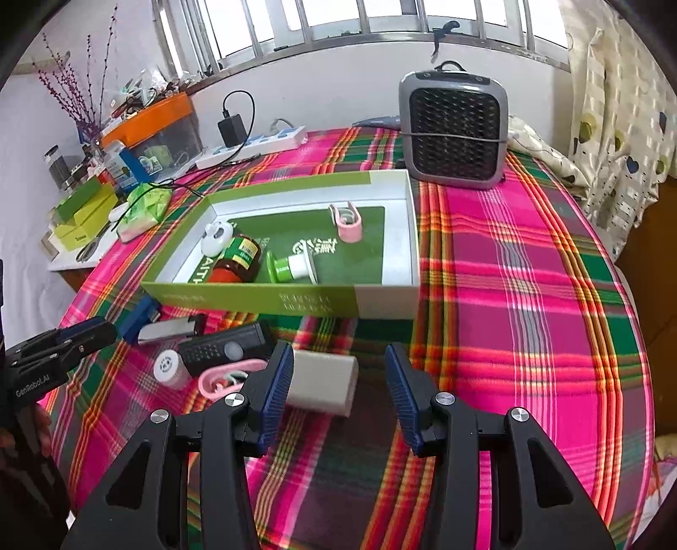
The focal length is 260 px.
Query: what is distance of the pink clip at (346, 220) to the camera
Don't use digits.
Result: Twenty-two centimetres.
Query: Could you tell me whether the pink clip at (346, 220) would fit into a gap 1 centimetre wide?
Result: No.
Query: Measure the straight-line distance from the grey fan heater at (455, 113) to the pink clip at (346, 220). Don't use digits.
Result: Sixteen centimetres.
Query: Report the depth value at the grey fan heater at (455, 113). Don't use digits.
Result: Nineteen centimetres.
